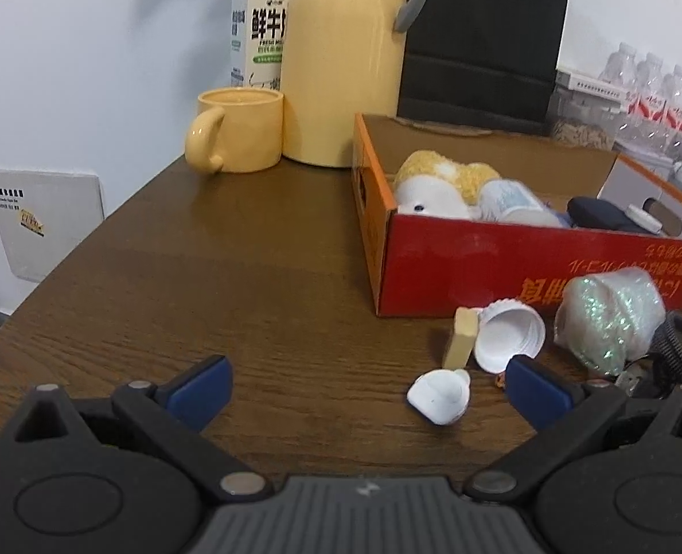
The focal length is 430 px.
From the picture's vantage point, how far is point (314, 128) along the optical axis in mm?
440

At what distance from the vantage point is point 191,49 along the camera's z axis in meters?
0.639

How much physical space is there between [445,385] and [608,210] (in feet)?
0.877

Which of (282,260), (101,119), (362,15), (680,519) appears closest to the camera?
(680,519)

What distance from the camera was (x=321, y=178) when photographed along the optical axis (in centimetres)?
43.5

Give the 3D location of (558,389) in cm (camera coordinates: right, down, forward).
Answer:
(5.7, 3.0, 10.0)

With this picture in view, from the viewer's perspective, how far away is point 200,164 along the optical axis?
0.385m

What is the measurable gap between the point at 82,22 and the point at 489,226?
84.7 centimetres

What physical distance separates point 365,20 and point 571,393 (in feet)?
1.323

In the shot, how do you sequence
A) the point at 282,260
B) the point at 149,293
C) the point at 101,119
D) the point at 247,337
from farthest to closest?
the point at 101,119
the point at 282,260
the point at 149,293
the point at 247,337

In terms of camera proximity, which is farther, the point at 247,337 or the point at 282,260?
the point at 282,260

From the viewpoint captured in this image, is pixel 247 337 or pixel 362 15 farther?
pixel 362 15

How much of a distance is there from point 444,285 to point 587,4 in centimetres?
62.6

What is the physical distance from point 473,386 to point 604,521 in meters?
0.176

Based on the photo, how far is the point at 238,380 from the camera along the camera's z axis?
211 millimetres

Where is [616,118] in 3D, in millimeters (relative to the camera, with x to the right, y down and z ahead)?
(392, -224, 490)

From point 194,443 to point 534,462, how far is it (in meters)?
0.062

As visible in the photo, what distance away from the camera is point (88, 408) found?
86mm

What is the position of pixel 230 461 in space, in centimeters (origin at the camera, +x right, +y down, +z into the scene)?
(-1.9, 3.2, 6.8)

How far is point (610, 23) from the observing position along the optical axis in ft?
1.708

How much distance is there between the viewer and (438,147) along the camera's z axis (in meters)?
0.421

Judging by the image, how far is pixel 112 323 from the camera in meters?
0.235

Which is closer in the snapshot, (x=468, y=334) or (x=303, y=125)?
(x=468, y=334)
